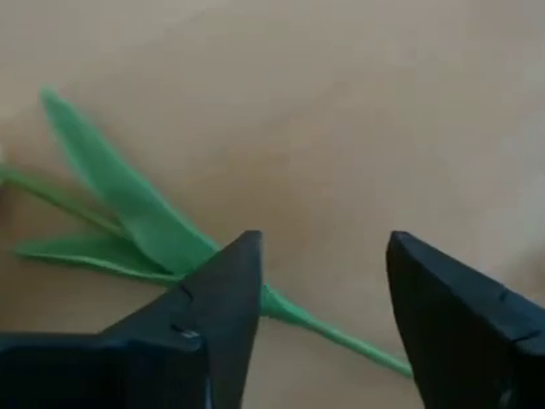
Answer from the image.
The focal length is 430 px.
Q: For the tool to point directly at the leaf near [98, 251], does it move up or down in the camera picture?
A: Direction: down.
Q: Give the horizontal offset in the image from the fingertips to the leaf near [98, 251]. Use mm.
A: For the leaf near [98, 251]: 81 millimeters left.
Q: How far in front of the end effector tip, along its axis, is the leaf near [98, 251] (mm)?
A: 56 millimeters forward.
